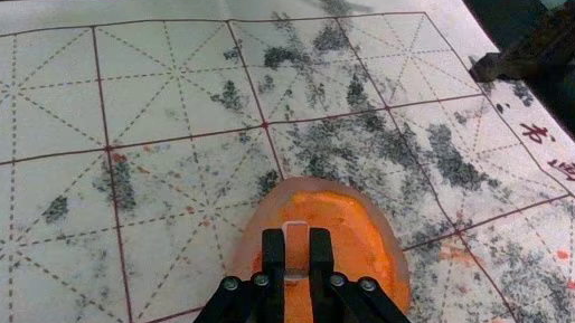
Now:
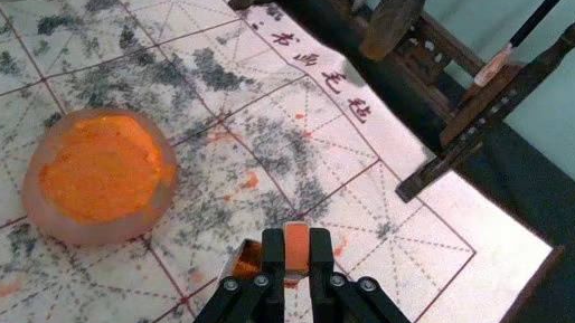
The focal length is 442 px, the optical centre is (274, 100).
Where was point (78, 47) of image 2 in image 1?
[303, 91]
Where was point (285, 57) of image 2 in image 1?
[538, 160]
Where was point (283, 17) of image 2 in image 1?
[534, 102]
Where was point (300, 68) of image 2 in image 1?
[559, 182]
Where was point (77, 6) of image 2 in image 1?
[306, 40]
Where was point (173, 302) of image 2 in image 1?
out of view
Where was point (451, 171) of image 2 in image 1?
out of view
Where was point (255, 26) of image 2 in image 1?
[500, 107]
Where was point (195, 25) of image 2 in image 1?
[431, 91]
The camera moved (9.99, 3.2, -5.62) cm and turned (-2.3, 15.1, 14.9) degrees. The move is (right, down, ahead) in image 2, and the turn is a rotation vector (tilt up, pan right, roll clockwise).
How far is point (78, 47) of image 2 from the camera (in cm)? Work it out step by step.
In image 1: (303, 91)
Lens distortion: small
With the camera's turn undone = (303, 91) rotated by (2.3, -15.1, -14.9) degrees = (181, 81)
Shift in x = 181 − 78 = 103 px
Pixels from centre = 181 − 274 = -93 px
Depth = (focal length × move right − pixels from centre × move ahead) ÷ shift = (442 × 9.99 − (-93) × (-5.62)) ÷ 103 = (4415.58 − 522.66) ÷ 103 = 3892.92 ÷ 103 = 37.8 cm
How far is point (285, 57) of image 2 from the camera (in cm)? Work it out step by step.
In image 1: (538, 160)
Lens distortion: small
With the camera's turn undone = (538, 160) rotated by (2.3, -15.1, -14.9) degrees = (403, 89)
Shift in x = 403 − 285 = 118 px
Pixels from centre = 403 − 274 = 129 px
Depth = (focal length × move right − pixels from centre × move ahead) ÷ shift = (442 × 9.99 − 129 × (-5.62)) ÷ 118 = (4415.58 − (-724.98)) ÷ 118 = 5140.56 ÷ 118 = 43.6 cm
